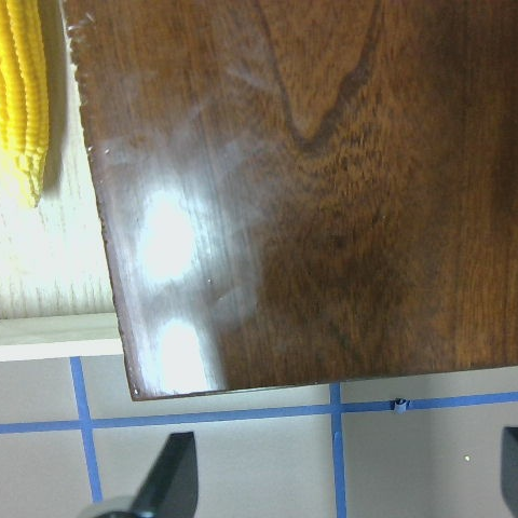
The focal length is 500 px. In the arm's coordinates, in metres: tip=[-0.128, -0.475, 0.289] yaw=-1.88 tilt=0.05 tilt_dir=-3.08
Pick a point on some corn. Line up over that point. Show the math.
Corn: at (2, 70)
Where the gripper would land: (328, 347)
Gap right in the picture ≈ -0.168 m
Gap up in the picture ≈ 0.144 m
Picture right, in the arm's axes = (cos(yaw), sin(yaw)) = (cos(-1.88), sin(-1.88)) = (-0.304, -0.953)
Picture up, in the arm's axes = (-sin(yaw), cos(yaw)) = (0.953, -0.304)
Move = gap right × picture right + gap up × picture up = -0.168 × (-0.304, -0.953) + 0.144 × (0.953, -0.304) = (0.188, 0.116) m
Target = tip + move = (-0.128, -0.475) + (0.188, 0.116) = (0.060, -0.359) m
Length of the move = √(0.188² + 0.116²) = 0.221 m
Lined up already (within 0.02 m)? 0.221 ≥ 0.02, so no
